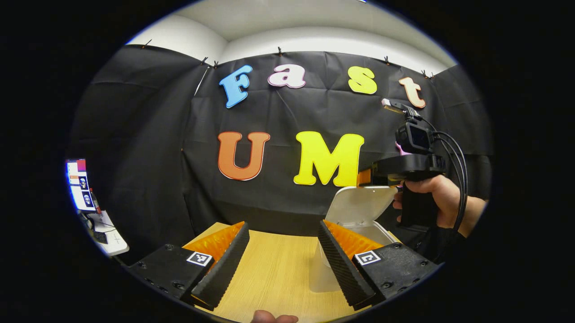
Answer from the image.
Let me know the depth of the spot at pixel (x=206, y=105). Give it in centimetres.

Roughly 66.4 centimeters from the viewpoint.

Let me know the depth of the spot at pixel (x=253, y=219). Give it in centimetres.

Roughly 67.8 centimeters from the viewpoint.

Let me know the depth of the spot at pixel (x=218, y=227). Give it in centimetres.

Roughly 64.7 centimeters from the viewpoint.

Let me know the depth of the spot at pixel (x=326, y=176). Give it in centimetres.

Roughly 64.5 centimeters from the viewpoint.

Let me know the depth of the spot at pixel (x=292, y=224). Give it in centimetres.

Roughly 66.0 centimeters from the viewpoint.

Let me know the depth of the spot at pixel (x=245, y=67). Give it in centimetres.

Roughly 65.6 centimeters from the viewpoint.

